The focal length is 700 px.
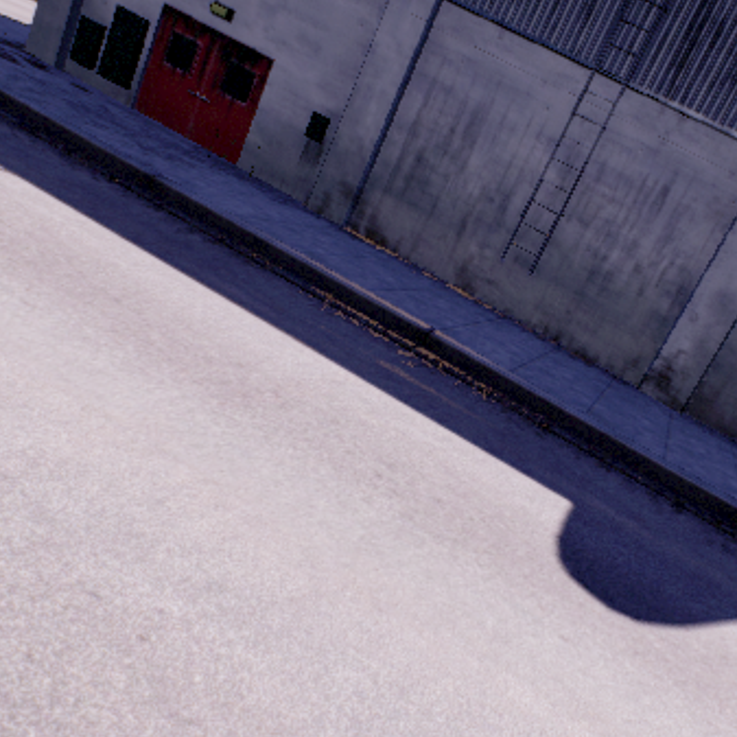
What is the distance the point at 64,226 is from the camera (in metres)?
8.58

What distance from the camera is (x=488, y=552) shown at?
17.7 feet

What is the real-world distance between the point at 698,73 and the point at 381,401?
9394 mm

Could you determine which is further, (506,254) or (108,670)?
(506,254)

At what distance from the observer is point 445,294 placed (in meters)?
13.4

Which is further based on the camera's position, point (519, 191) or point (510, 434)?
point (519, 191)

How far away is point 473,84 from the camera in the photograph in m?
14.0

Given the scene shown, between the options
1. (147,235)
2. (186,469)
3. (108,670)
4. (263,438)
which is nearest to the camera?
(108,670)

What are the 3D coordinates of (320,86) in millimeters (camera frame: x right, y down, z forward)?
(-841, -5890, 15437)

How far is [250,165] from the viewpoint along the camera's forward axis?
16390mm

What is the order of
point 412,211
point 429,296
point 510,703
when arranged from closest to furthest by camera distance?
1. point 510,703
2. point 429,296
3. point 412,211

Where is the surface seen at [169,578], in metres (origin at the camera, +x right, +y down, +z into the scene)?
(-1.00, 1.11, 3.89)

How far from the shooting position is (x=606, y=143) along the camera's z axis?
13.0 m

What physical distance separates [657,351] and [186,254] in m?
8.64

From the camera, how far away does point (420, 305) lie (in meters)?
11.5

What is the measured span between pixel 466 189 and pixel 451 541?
10328 mm

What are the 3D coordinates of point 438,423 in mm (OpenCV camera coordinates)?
(813, 609, 7616)

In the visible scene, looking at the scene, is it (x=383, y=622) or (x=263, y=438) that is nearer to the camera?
(x=383, y=622)

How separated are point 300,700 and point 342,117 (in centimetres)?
1350

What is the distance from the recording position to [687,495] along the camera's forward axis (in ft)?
28.4

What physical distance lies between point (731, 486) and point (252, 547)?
767 centimetres

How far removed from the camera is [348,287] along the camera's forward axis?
1048 centimetres

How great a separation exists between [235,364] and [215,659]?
3.73 metres
